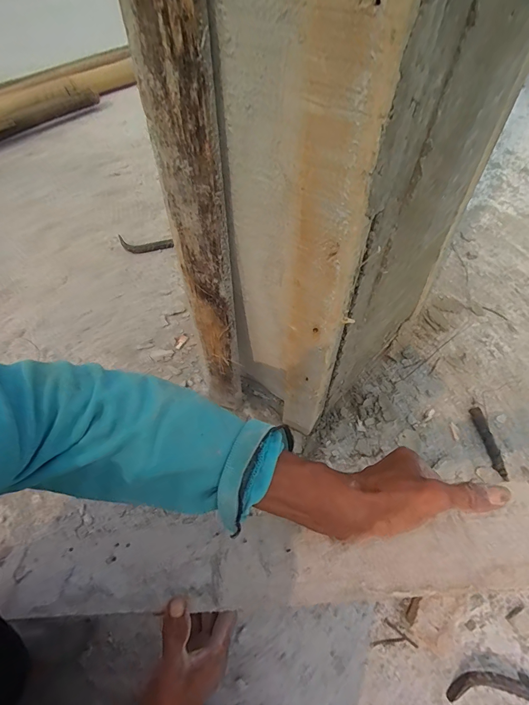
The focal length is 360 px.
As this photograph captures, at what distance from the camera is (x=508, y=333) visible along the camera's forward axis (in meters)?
0.795

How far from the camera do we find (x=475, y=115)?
368 mm

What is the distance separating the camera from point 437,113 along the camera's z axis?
27.5 cm

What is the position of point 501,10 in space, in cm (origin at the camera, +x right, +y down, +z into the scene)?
(17.5, -25.2, 26.7)

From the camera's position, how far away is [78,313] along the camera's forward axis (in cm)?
87.3

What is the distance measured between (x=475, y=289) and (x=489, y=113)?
0.547 m

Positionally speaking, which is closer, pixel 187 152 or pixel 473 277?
pixel 187 152

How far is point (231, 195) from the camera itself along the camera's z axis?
37.0 centimetres

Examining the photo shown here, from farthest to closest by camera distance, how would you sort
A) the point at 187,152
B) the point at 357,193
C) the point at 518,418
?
the point at 518,418 → the point at 187,152 → the point at 357,193

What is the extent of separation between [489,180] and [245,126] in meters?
1.170

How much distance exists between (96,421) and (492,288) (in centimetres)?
93.4

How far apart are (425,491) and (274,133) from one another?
31.5cm

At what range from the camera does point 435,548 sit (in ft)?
1.005

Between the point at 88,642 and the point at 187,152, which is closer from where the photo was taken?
the point at 187,152

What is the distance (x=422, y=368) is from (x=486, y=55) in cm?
53.9

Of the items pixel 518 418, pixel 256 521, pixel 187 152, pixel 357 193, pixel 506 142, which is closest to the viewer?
pixel 357 193

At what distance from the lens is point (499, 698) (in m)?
0.467

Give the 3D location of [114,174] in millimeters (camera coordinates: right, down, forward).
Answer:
(-516, -612, 1247)

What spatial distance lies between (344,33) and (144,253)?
2.880 feet

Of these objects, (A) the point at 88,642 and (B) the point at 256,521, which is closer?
(B) the point at 256,521

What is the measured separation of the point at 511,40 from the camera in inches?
12.97

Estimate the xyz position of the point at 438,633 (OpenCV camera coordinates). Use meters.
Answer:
(0.230, 0.371, 0.479)

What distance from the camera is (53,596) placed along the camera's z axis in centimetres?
39.0
